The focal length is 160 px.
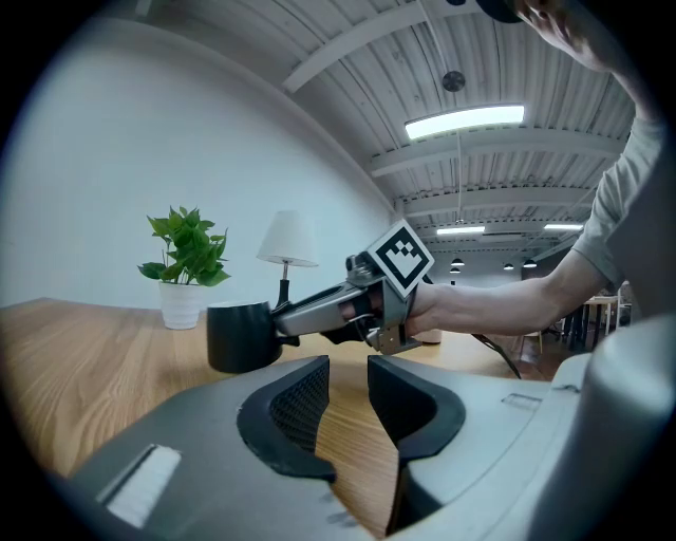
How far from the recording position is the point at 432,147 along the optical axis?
132.7 centimetres

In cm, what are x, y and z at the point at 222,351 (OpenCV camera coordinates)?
(-12.3, 8.5, 13.5)

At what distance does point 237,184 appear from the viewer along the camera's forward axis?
77.9 centimetres

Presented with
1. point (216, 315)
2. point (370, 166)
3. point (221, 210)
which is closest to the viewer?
point (216, 315)

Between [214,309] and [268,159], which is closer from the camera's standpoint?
[214,309]

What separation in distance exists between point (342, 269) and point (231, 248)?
104.8cm

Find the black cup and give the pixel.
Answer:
(239, 335)

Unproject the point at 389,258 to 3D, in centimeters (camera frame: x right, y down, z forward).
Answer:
(5.0, -1.3, 15.5)

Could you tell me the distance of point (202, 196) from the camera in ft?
2.041

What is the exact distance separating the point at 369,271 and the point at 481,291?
157 mm

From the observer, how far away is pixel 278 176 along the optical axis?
1.005 metres

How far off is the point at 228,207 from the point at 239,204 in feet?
0.226

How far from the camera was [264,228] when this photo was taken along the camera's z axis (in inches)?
36.73

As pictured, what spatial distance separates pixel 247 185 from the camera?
0.835 m

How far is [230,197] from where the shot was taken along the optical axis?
2.482 ft

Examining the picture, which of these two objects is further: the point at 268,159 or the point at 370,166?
the point at 370,166

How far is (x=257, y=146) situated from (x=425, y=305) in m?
1.313

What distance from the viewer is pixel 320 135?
133.6 centimetres
